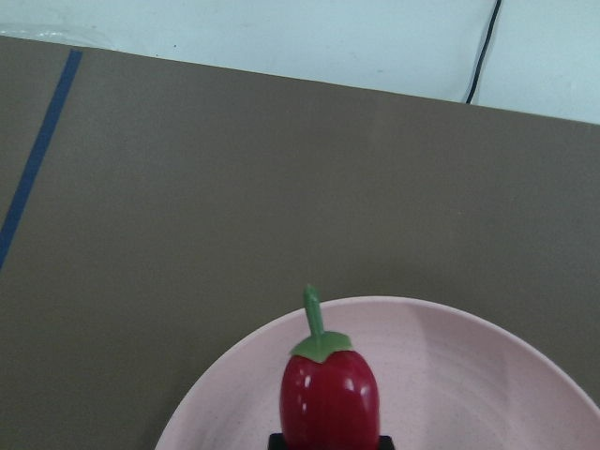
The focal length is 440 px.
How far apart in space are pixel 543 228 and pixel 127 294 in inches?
9.55

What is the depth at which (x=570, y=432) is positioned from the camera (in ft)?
0.660

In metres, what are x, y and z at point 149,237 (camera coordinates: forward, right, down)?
(0.266, -0.092, 0.006)

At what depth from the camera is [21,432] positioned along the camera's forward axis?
0.810 ft

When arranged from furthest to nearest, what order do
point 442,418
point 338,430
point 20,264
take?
point 20,264 → point 442,418 → point 338,430

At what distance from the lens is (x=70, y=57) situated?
0.304 m

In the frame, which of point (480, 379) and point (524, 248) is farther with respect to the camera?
point (524, 248)

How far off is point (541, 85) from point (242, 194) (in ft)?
0.870

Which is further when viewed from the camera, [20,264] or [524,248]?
[20,264]

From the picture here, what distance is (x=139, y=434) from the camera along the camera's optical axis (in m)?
0.240

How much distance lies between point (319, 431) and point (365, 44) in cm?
33.3

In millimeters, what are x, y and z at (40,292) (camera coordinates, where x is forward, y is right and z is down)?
(265, -158, 39)

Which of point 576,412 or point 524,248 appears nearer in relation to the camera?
point 576,412

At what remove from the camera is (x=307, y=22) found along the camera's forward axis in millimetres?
381

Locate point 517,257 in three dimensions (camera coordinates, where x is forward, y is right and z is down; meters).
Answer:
(0.241, 0.120, 0.016)

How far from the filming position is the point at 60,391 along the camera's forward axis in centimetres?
25.0

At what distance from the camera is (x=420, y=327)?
0.722 feet

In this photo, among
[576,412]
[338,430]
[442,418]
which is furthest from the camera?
[442,418]

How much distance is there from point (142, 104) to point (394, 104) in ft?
0.536

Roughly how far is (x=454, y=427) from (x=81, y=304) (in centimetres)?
22.0

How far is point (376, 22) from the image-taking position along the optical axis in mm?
376

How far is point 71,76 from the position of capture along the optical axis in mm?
300

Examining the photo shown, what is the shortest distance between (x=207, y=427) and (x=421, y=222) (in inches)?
6.27
